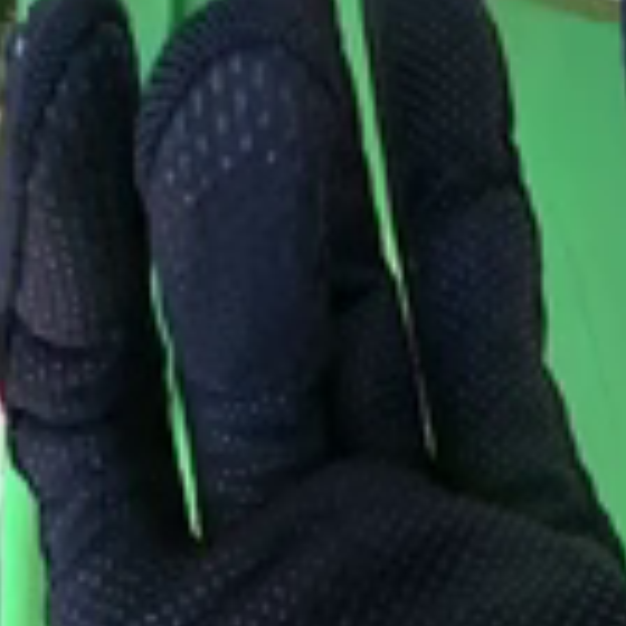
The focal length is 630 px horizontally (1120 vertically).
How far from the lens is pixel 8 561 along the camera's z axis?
907 mm

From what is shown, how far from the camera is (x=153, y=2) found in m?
0.800

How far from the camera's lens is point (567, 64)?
2.369 ft

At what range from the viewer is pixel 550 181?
28.74 inches

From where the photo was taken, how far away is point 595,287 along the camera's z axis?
2.419 feet

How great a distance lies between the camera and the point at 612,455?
0.747m

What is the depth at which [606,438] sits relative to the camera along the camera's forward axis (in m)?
0.748
